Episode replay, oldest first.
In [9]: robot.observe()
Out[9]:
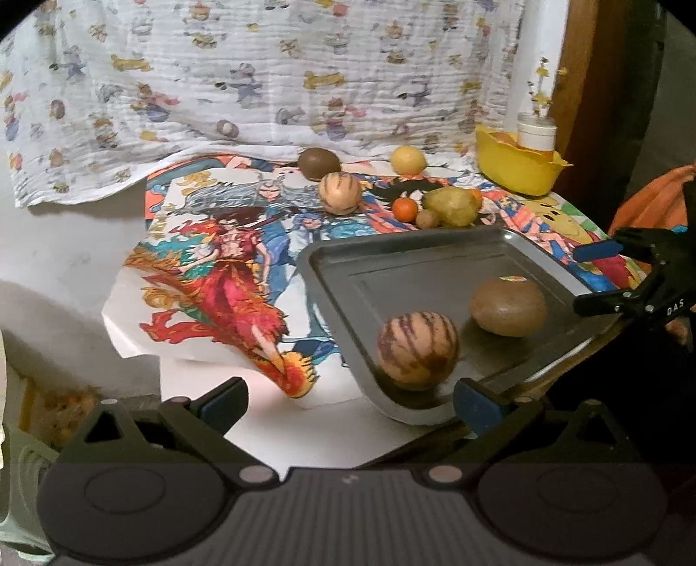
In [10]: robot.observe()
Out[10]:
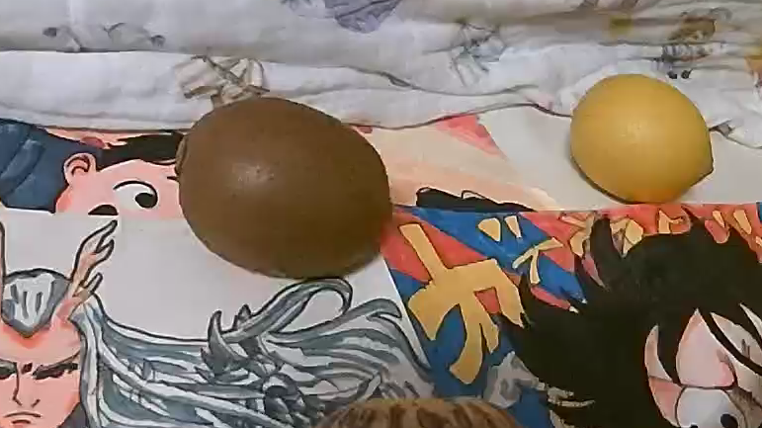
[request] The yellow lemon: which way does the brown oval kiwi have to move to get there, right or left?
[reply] right
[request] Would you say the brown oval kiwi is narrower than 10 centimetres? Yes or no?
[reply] yes
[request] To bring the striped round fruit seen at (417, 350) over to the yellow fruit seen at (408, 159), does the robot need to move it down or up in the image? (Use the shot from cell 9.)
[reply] up
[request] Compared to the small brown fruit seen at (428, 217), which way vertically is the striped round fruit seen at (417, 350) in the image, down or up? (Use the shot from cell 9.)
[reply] down
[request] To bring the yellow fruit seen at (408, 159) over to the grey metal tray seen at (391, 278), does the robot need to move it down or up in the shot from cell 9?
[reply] down
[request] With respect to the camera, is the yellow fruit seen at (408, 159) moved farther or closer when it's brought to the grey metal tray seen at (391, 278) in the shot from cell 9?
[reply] closer
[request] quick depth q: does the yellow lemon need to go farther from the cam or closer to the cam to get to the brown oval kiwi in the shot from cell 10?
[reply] closer
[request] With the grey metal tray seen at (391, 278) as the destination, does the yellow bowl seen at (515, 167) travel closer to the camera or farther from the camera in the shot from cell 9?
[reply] closer
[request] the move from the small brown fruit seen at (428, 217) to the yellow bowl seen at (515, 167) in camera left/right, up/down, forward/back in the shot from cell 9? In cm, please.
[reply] right: 21.8, up: 15.2 and forward: 14.5
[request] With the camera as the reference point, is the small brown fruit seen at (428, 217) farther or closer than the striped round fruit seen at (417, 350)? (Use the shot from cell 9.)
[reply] farther
